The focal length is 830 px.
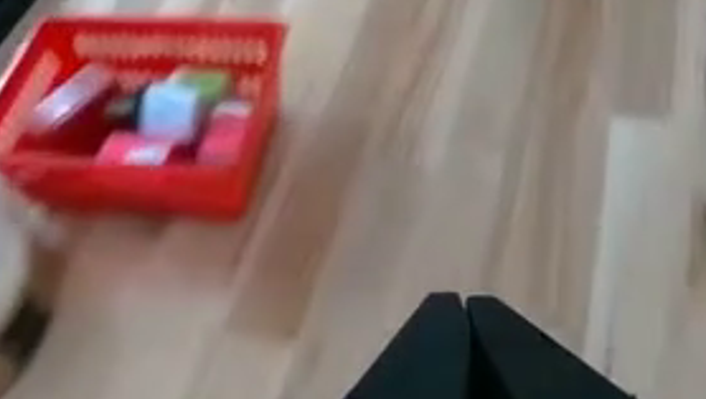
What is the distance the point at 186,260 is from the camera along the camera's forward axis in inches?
17.10

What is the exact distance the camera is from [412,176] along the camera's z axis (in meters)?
0.451

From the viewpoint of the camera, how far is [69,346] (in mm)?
410

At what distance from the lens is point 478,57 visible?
1.662 feet

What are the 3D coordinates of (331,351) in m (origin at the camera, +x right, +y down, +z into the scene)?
(-0.010, 0.072, 0.389)

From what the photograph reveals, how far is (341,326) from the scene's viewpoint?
39.8cm

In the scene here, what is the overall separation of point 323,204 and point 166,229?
0.086 m

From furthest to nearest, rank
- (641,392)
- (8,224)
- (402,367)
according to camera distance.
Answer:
(8,224), (641,392), (402,367)

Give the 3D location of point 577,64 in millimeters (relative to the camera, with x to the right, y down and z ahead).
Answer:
(135, -81, 491)

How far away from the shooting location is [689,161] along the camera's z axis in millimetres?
433

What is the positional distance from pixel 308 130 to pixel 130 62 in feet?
0.378

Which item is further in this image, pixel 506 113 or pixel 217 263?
pixel 506 113

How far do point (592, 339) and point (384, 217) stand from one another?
0.409 feet

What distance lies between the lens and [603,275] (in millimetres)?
396

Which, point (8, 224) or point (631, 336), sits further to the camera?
point (8, 224)

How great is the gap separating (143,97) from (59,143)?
0.050 metres

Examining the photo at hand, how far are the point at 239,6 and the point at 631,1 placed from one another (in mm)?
260

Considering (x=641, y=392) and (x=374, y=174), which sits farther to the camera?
(x=374, y=174)

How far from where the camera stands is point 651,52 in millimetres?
489

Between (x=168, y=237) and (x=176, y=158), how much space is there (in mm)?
42

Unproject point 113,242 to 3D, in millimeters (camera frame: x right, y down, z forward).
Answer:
(-129, 23, 448)

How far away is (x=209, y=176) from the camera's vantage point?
1.335 ft

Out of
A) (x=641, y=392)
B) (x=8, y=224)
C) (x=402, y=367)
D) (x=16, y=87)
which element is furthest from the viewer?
(x=16, y=87)
